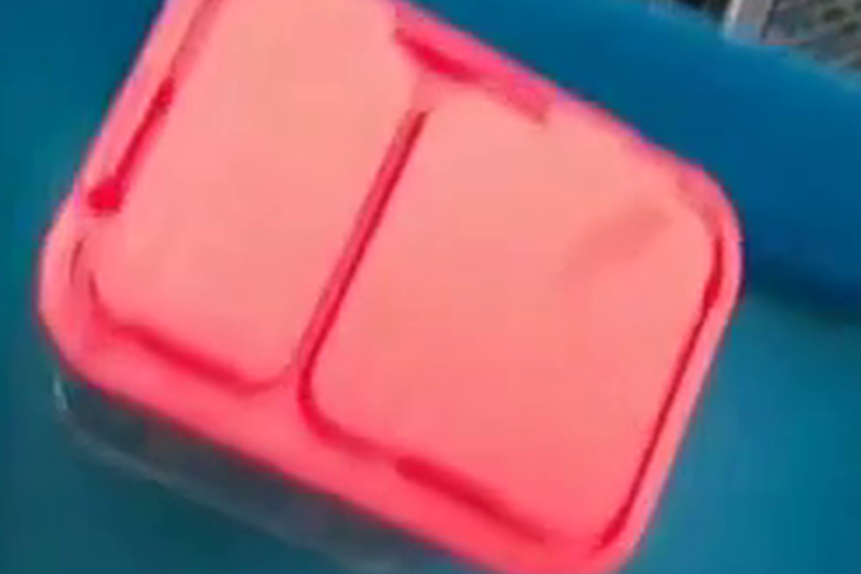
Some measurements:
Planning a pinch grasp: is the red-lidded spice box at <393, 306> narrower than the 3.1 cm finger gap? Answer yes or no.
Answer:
No
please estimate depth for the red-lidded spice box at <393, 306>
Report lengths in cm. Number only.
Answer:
10.7
